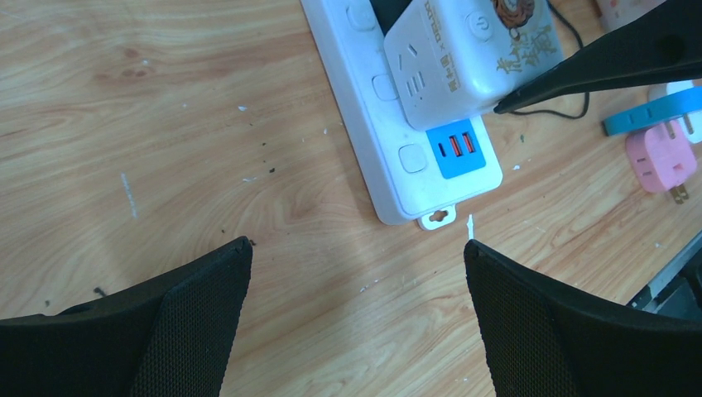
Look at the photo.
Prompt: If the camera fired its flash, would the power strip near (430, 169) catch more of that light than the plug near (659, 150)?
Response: yes

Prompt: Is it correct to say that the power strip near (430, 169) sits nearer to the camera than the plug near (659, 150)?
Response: yes

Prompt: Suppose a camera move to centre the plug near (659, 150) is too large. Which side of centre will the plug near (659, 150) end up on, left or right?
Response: left

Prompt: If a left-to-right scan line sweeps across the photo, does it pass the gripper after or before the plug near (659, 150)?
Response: before

